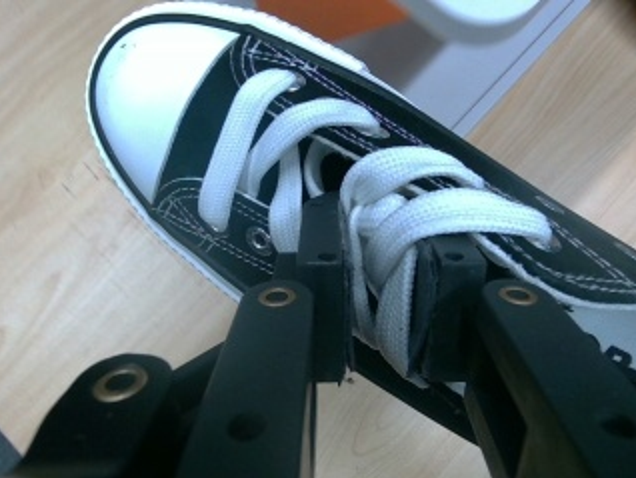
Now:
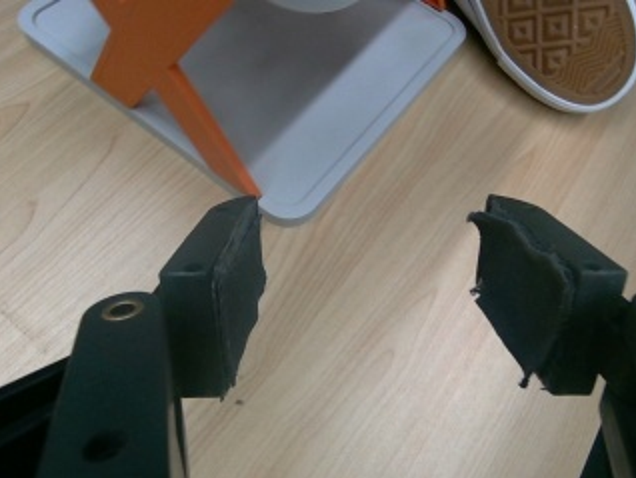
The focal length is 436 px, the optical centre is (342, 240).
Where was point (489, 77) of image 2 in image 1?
[629, 26]
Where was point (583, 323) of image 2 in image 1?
on the gripper
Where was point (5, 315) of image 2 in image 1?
[172, 250]
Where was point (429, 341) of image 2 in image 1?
hidden
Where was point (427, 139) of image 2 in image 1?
[549, 100]
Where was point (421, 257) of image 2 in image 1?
hidden
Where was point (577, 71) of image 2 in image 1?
out of view
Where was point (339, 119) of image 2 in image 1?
[460, 78]
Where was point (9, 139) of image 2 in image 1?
hidden
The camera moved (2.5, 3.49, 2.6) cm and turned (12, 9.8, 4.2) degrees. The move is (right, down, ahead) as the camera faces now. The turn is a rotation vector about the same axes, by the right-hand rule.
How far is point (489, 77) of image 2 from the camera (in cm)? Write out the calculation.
Match in image 1: (629, 26)
Lens distortion: small
With the camera's turn undone = (629, 26) rotated by (-12, -9.8, -4.2) degrees = (505, 128)
Shift in y = 128 - 77 = 51 px
Pixels from centre = 128 - 240 = -112 px
Depth = (focal length * move down - pixels from centre * move ahead) / shift = (436 * 3.49 - (-112) * 2.6) / 51 = (1521.64 - (-291.2)) / 51 = 1812.84 / 51 = 35.5 cm
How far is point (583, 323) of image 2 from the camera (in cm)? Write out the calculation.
Match in image 1: it moves with the camera, so can't triangulate
Estimated depth: about 7.9 cm
